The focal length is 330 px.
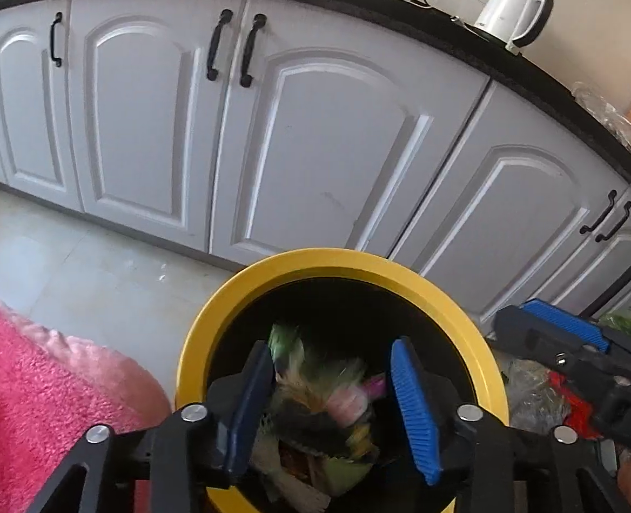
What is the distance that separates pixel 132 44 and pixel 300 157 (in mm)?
394

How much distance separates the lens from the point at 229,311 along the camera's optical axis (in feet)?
0.808

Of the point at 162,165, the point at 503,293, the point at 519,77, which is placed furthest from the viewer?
the point at 503,293

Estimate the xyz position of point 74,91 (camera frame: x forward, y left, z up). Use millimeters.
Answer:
(511, 521, 360)

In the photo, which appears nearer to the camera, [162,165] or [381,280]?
[381,280]

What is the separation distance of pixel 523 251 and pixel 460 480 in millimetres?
704

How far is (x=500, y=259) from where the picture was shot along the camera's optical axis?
650 millimetres

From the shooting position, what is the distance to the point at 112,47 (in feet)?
1.459

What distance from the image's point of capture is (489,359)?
26.9 cm

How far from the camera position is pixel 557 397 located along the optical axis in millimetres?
649

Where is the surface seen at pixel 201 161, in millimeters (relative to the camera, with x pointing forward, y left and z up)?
(611, 225, 187)

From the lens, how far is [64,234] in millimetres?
799

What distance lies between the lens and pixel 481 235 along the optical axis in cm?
61.8

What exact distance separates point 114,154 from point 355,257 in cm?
62.0

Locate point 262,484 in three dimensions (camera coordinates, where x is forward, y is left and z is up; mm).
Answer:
(302, 61, -251)

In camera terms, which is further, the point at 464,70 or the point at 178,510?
the point at 464,70

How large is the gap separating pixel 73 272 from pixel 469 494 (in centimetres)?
98.8

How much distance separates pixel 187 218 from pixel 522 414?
3.255 feet

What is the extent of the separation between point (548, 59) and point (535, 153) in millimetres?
636

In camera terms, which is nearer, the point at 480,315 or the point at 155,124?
the point at 155,124

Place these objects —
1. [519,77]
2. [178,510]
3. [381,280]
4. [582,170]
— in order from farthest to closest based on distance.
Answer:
[582,170], [519,77], [381,280], [178,510]

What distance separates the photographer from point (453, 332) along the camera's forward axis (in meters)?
0.296

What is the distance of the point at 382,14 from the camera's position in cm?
36.8
